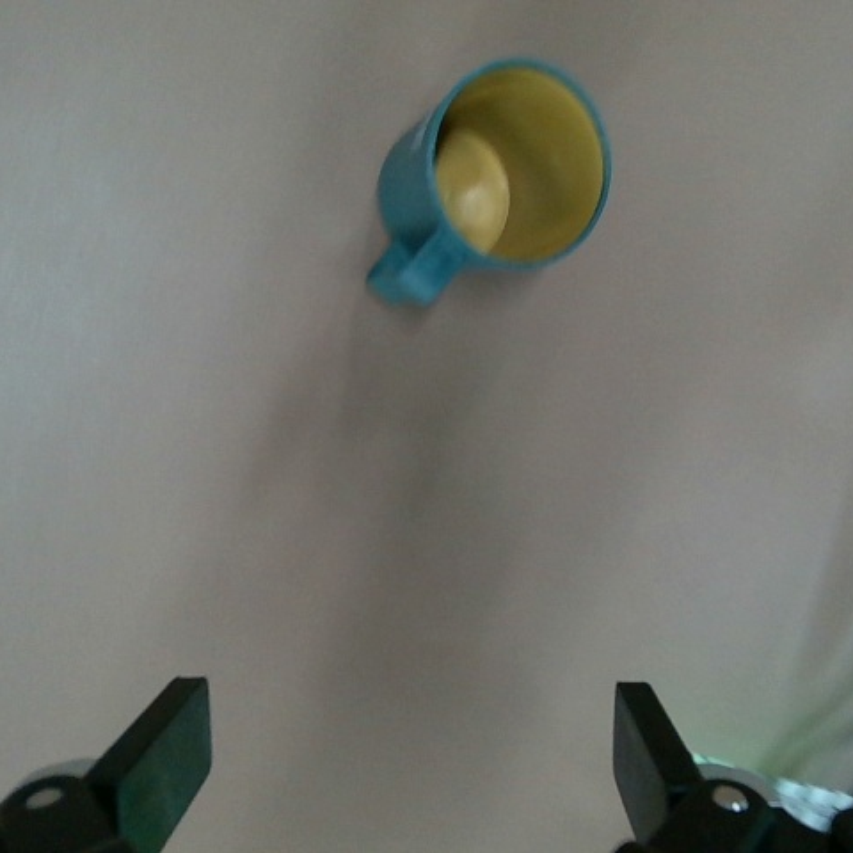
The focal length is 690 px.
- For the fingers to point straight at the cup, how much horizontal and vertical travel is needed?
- right 31 millimetres and up 176 millimetres
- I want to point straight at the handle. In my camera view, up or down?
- up
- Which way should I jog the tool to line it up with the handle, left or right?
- left
